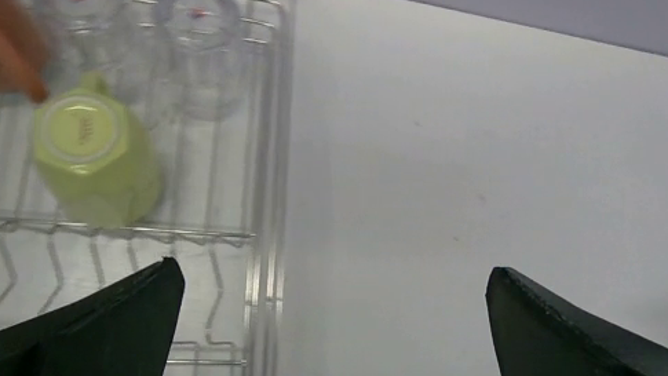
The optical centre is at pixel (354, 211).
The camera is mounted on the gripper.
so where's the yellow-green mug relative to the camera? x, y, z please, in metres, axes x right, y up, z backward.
[-0.167, 0.030, -0.350]
